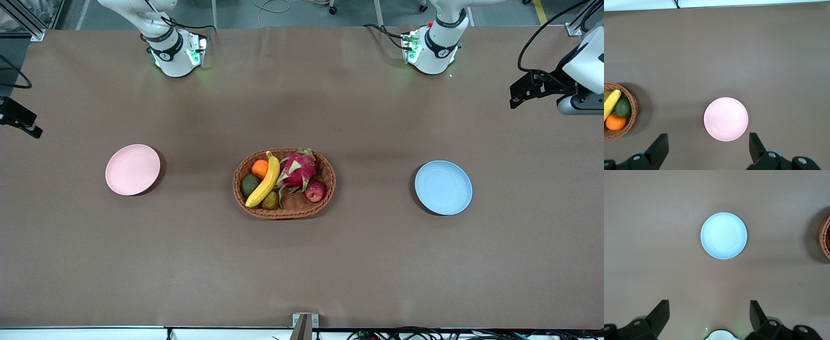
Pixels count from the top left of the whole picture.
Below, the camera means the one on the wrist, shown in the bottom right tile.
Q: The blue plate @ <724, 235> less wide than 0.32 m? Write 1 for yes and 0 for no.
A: 1
